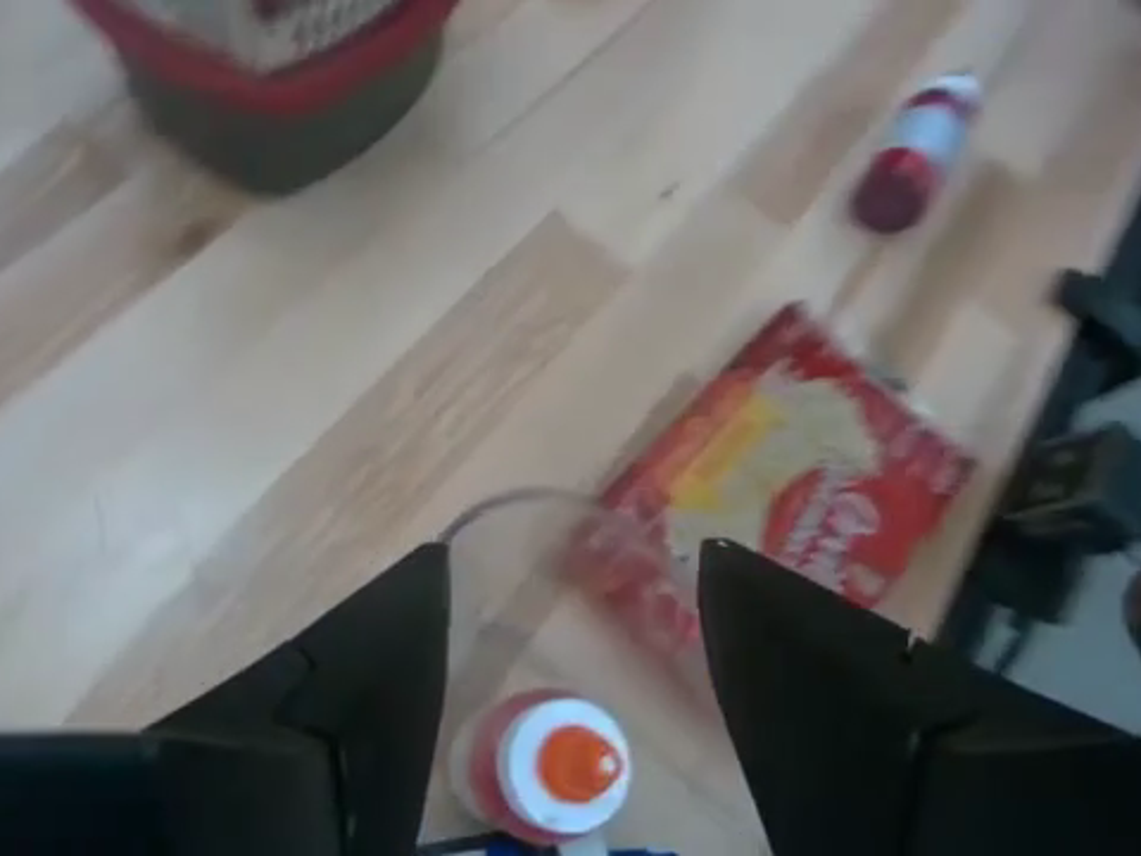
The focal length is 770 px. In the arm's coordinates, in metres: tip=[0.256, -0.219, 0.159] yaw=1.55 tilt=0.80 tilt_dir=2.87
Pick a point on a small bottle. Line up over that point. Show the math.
Small bottle: at (552, 766)
Where the gripper would land: (421, 694)
Offset right in the image ≈ 0.015 m
Offset up in the image ≈ -0.024 m
Image right, in the arm's axes = (cos(yaw), sin(yaw)) = (cos(1.55), sin(1.55)) = (0.021, 1.000)
Image up, in the arm's axes = (-sin(yaw), cos(yaw)) = (-1.000, 0.021)
Move = offset right · image right + offset up · image up = 0.015 · (0.021, 1.000) + (-0.024) · (-1.000, 0.021) = (0.024, 0.014) m
Goal = tip + move = (0.256, -0.219) + (0.024, 0.014) = (0.280, -0.205) m
Length of the move = √(0.024² + 0.014²) = 0.028 m
Lined up to begin with (within 0.02 m)? 0.028 ≥ 0.02, so no
